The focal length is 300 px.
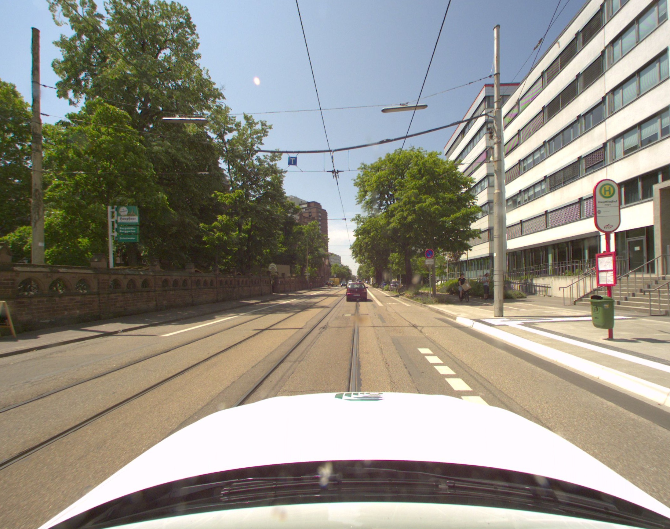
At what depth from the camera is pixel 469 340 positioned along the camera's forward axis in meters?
7.36

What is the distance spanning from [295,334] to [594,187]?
824 centimetres

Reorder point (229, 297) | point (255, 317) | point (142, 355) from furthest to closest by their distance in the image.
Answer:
point (229, 297) > point (255, 317) > point (142, 355)

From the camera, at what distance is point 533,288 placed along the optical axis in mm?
20477

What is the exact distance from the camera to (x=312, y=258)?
70.0 m

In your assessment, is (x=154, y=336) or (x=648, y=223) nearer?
(x=154, y=336)

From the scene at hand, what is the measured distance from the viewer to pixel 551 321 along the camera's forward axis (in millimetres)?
8758

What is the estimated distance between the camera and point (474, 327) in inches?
375

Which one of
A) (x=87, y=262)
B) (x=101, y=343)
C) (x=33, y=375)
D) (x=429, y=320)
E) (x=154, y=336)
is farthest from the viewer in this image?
(x=87, y=262)

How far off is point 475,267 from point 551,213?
13600mm

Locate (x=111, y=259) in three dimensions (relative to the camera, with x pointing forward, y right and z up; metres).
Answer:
(15.04, -10.65, 0.22)

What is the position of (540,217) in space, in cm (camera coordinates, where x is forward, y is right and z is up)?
(2632, 1902, 429)

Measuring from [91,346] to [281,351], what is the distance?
5682 mm

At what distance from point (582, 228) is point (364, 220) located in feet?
61.4

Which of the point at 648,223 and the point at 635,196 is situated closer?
the point at 648,223

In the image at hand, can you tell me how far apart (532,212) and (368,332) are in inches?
1067

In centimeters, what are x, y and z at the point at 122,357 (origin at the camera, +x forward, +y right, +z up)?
(666, -458, -200)

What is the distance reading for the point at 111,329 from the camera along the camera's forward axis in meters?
11.1

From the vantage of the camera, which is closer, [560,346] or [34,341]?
[560,346]

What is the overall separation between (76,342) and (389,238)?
2380 centimetres

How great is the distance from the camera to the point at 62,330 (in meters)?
10.8

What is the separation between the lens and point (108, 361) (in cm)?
642

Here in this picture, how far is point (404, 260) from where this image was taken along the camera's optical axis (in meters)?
28.6
